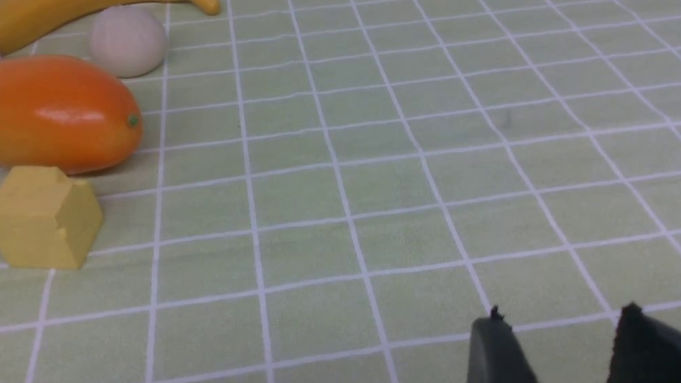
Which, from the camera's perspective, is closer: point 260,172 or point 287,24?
point 260,172

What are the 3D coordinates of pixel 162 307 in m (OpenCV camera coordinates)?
(-0.078, 0.051, 0.271)

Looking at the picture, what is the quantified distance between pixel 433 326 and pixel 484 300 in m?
0.027

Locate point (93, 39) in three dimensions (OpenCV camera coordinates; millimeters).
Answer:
(-158, -97, 399)

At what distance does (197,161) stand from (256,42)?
0.439 feet

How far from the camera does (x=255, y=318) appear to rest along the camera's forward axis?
0.870 ft

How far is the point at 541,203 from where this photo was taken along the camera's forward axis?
0.313 meters

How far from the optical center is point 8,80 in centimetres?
31.6

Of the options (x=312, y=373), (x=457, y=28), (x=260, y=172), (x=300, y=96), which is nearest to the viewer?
(x=312, y=373)

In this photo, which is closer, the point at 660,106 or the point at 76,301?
the point at 76,301

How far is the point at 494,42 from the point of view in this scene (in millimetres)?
429

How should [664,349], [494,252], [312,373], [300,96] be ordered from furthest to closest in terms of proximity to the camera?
[300,96]
[494,252]
[312,373]
[664,349]

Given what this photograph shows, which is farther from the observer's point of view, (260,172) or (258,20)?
(258,20)

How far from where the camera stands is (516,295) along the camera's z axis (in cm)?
27.1

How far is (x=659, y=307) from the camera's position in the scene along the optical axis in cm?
26.4

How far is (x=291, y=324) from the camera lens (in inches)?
10.35

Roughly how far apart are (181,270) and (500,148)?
0.597ft

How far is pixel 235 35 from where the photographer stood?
0.453 meters

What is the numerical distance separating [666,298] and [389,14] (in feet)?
0.930

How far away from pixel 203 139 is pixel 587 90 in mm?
230

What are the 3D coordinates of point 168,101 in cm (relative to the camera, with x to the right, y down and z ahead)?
(-10.9, -5.7, 39.3)

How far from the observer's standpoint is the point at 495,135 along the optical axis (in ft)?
1.163

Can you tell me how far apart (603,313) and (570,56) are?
207 millimetres
